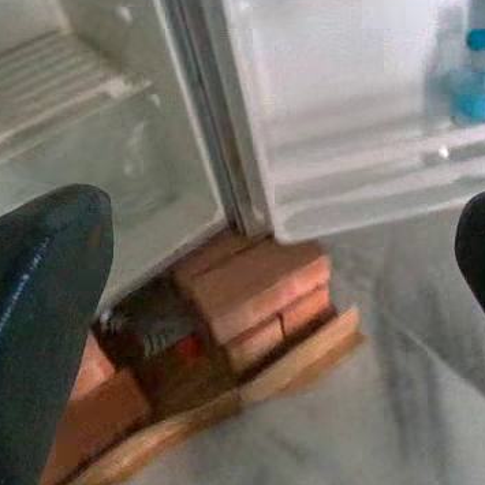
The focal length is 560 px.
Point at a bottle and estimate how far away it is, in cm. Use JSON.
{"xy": [478, 82], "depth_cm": 67.4}
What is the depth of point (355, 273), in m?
1.06
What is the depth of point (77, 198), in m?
0.09
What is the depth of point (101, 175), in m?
0.82
